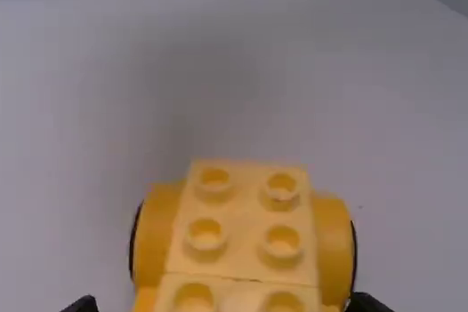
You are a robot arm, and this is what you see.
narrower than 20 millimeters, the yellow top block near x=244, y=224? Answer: no
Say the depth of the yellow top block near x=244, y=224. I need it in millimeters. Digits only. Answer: 78
